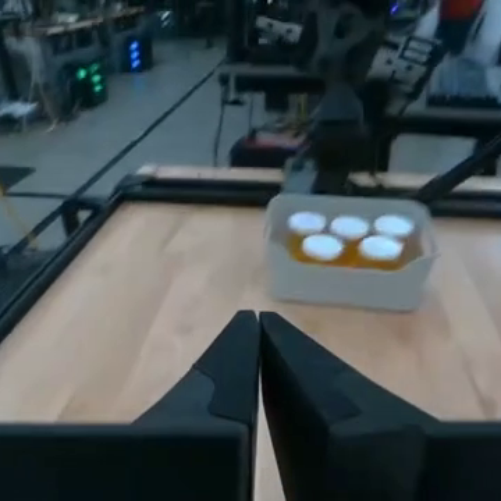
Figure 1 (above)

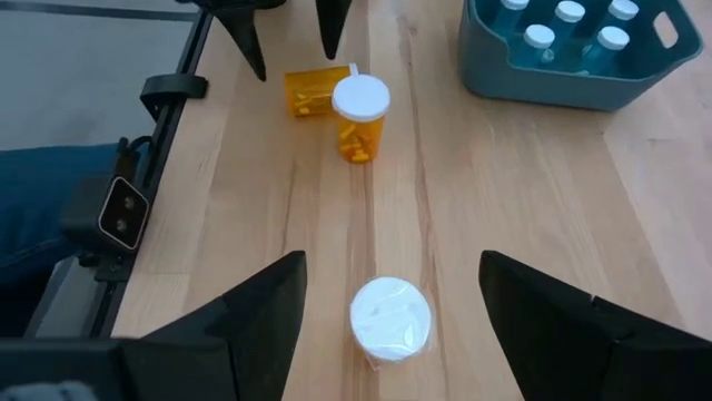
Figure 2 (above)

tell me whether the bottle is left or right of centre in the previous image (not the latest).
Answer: right
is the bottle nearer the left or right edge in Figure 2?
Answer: right
